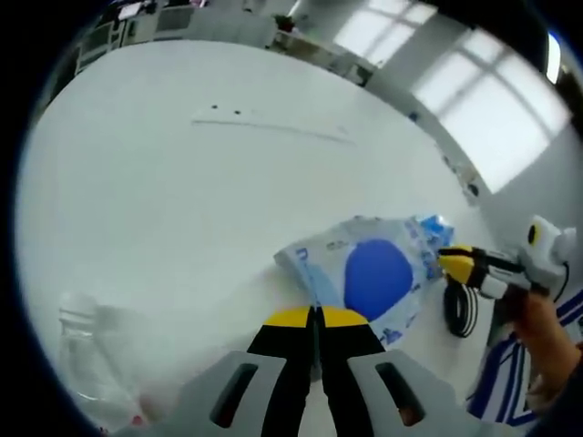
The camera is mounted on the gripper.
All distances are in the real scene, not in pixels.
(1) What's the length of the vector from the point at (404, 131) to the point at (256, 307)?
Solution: Roughly 83.4 centimetres
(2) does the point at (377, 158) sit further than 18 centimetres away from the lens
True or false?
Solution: True
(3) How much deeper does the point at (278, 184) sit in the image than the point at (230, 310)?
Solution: Roughly 7.6 centimetres
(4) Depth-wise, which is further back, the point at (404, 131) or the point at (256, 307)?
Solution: The point at (404, 131)
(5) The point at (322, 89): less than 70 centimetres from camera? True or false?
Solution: True
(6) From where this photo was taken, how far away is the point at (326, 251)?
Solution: Roughly 15.6 centimetres
